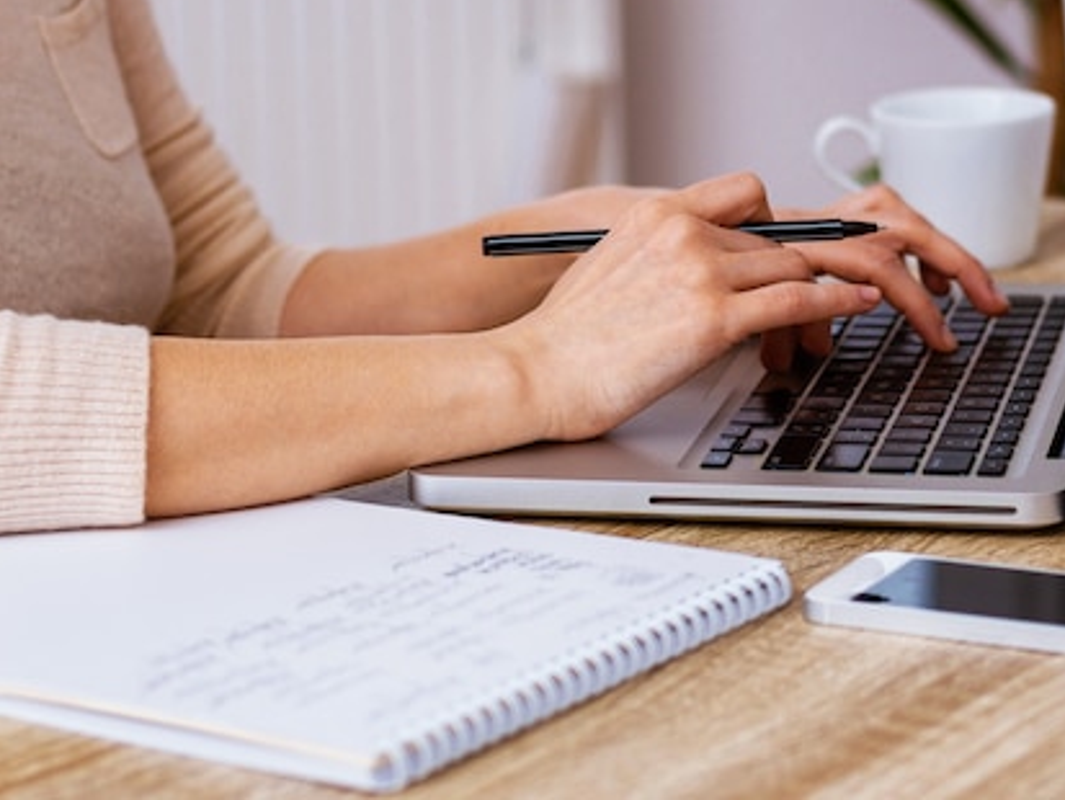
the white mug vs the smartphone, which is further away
the white mug
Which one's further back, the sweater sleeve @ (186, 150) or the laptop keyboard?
the sweater sleeve
